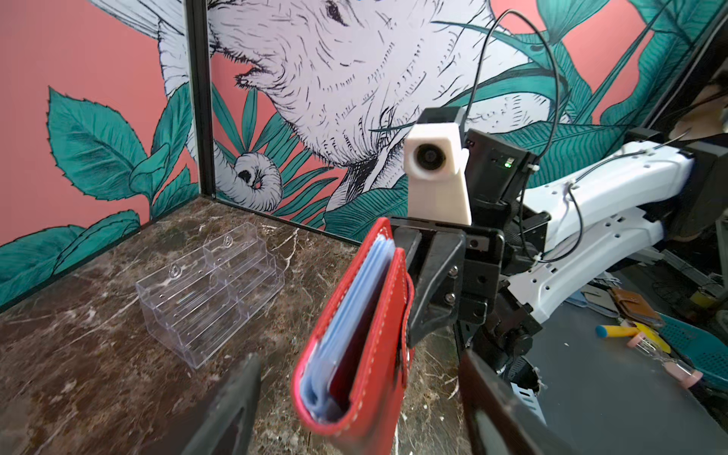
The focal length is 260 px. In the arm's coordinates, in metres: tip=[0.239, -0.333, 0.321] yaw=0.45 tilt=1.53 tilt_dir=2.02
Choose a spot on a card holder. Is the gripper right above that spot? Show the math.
Card holder: at (362, 433)
Going straight down, the gripper lands at: (354, 367)
Offset right in the picture: about 0.003 m
Offset up in the picture: about -0.016 m
Picture right, in the arm's axes = (cos(yaw), sin(yaw)) = (cos(0.45), sin(0.45)) = (0.900, 0.435)
Picture up, in the arm's axes = (-sin(yaw), cos(yaw)) = (-0.435, 0.900)
Move = offset right * picture right + offset up * picture up = 0.003 * (0.900, 0.435) + (-0.016) * (-0.435, 0.900) = (0.010, -0.013) m
Target = tip + move = (0.239, -0.333) + (0.010, -0.013) = (0.249, -0.346) m
Distance to move = sqrt(0.010^2 + (-0.013)^2) = 0.016 m
Lined up (within 0.02 m)? 0.016 < 0.02, so yes
